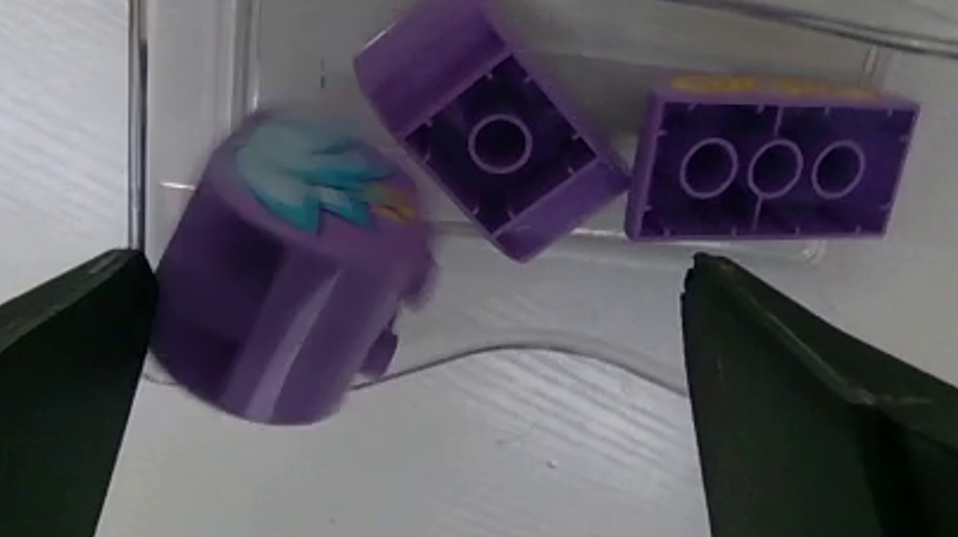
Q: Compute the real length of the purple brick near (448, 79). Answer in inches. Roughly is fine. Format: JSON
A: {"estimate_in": 2}
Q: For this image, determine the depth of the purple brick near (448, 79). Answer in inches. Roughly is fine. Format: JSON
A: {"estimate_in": 7}
